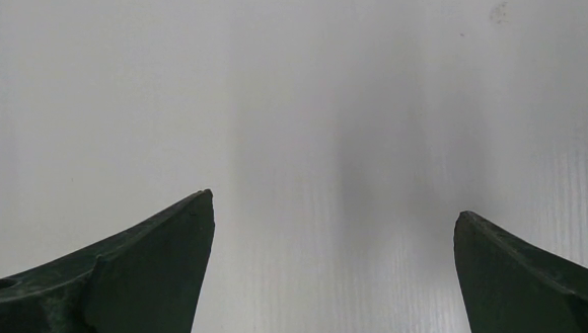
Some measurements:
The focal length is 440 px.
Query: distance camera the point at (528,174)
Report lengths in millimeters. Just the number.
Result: 217
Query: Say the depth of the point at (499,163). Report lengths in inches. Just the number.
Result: 8.8
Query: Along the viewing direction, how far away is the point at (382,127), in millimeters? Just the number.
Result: 251
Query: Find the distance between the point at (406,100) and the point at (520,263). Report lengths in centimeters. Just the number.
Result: 16.6
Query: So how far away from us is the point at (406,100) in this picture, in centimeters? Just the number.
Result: 24.6
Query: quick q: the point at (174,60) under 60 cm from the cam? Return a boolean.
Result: True
